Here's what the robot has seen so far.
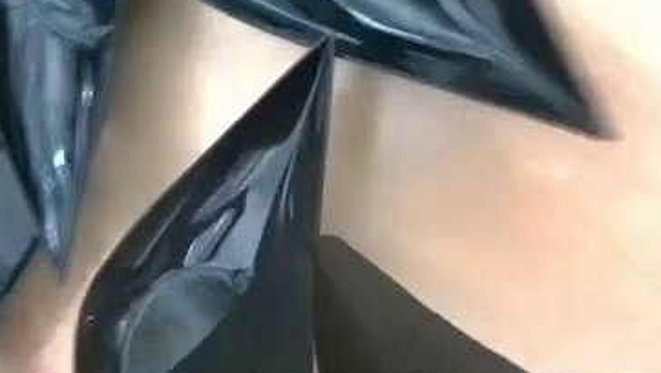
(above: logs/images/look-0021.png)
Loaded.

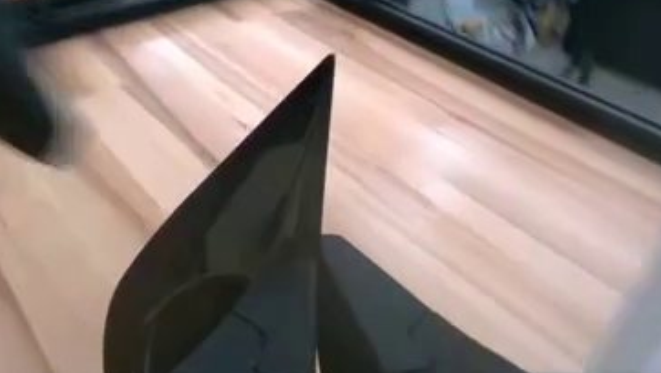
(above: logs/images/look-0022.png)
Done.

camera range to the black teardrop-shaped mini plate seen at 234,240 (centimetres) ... 12.0
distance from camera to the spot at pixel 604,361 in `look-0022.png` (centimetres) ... 22.9
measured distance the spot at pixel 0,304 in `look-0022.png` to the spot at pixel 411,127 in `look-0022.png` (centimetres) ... 28.9
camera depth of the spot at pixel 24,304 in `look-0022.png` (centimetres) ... 27.9
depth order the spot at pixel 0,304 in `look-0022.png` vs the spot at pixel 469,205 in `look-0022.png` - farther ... spot at pixel 469,205 in `look-0022.png`
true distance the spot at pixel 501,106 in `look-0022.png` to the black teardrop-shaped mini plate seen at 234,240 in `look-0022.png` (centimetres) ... 38.6
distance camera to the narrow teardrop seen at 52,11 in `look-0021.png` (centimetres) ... 11.2
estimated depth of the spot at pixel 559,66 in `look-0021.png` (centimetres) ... 10.0
